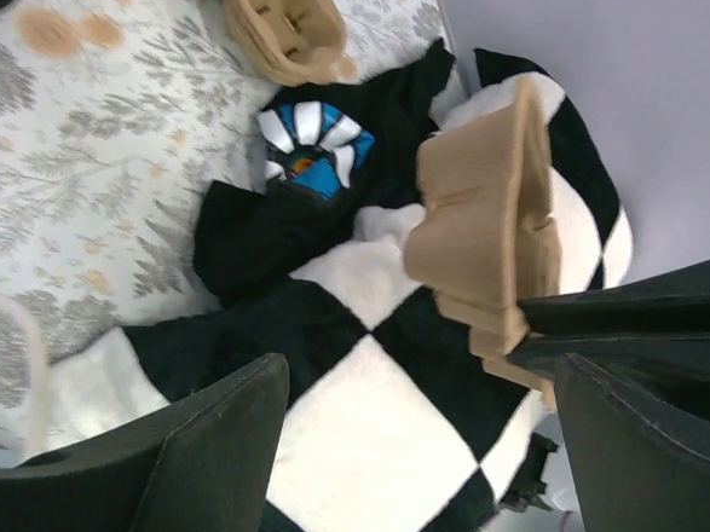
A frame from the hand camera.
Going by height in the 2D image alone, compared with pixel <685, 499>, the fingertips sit higher.
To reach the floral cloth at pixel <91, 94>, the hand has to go left.
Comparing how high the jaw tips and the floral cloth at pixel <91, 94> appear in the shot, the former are lower.
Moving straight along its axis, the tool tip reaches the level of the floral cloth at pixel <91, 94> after 32.8 cm.
